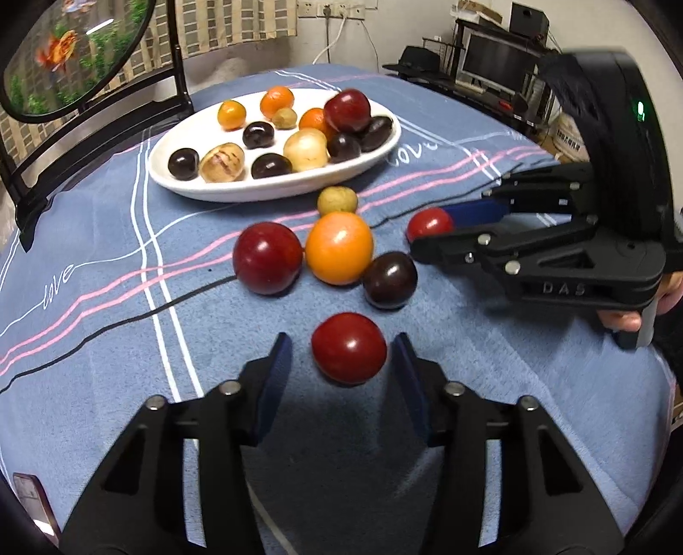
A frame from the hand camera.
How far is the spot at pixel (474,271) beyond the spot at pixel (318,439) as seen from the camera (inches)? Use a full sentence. The spot at pixel (474,271) sits deeper in the scene than the spot at pixel (318,439), by 2 inches.
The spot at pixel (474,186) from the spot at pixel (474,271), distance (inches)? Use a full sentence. The straight-line distance between the spot at pixel (474,186) and the spot at pixel (474,271) is 4 inches.
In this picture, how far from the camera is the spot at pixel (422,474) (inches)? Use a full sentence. From the lens, the spot at pixel (422,474) is about 3 inches away.
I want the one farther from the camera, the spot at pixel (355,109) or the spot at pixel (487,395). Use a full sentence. Between the spot at pixel (487,395) and the spot at pixel (355,109), the one that lies farther from the camera is the spot at pixel (355,109).
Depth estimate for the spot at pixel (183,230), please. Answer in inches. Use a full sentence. The camera is separated from the spot at pixel (183,230) by 7 inches.
